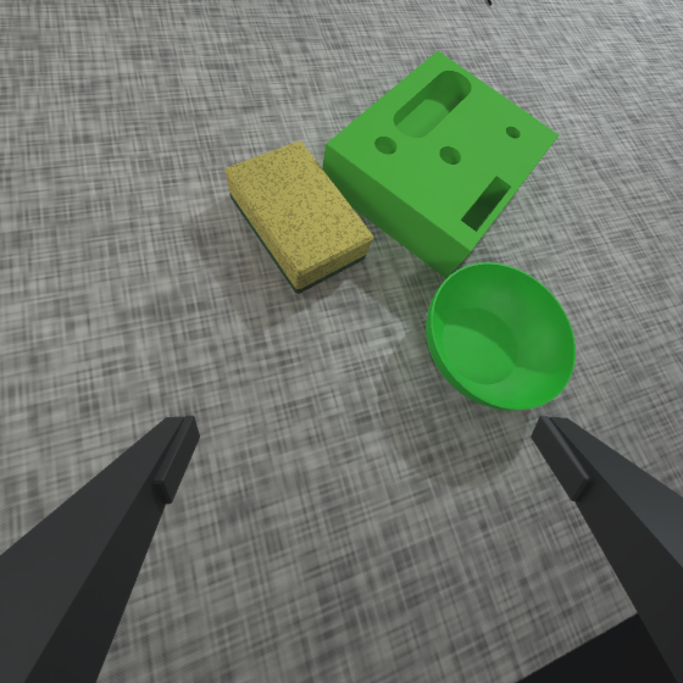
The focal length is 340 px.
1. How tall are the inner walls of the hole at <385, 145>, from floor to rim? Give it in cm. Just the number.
0.7
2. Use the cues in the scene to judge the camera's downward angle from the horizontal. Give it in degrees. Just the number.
69
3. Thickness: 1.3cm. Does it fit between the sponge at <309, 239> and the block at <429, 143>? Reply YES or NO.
NO
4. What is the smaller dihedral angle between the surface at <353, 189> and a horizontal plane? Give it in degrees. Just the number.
90
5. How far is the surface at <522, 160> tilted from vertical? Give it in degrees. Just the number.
90
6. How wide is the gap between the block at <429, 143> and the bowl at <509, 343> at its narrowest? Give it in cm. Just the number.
0.7
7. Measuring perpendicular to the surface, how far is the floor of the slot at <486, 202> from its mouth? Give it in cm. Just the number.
2.6
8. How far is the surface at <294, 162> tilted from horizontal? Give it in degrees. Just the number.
0
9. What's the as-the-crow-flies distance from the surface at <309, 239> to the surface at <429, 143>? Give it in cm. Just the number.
12.5
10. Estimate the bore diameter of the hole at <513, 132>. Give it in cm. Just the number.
1.3
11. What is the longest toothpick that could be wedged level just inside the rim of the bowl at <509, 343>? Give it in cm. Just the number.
9.9
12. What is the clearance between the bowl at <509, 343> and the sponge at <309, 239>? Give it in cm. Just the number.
5.6
